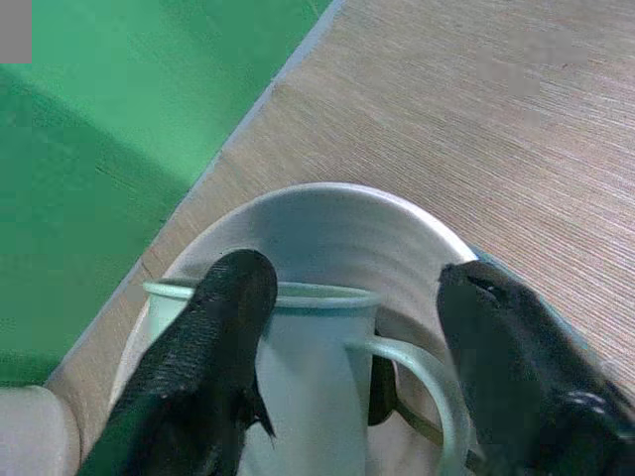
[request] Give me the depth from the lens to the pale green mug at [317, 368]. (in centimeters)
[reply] 12.8
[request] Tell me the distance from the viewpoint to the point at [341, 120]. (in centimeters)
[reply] 27.4
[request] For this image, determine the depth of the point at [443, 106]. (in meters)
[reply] 0.238
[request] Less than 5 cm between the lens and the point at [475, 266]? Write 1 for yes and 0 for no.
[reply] 0
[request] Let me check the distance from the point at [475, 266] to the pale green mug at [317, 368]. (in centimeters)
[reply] 6.1
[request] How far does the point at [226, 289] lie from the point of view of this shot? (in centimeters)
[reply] 8.1
